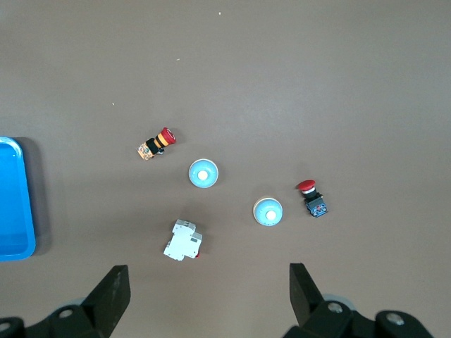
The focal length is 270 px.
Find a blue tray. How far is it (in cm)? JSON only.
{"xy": [17, 241], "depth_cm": 60.0}
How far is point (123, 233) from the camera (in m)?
0.611
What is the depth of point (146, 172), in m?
0.598
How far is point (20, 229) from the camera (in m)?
0.598
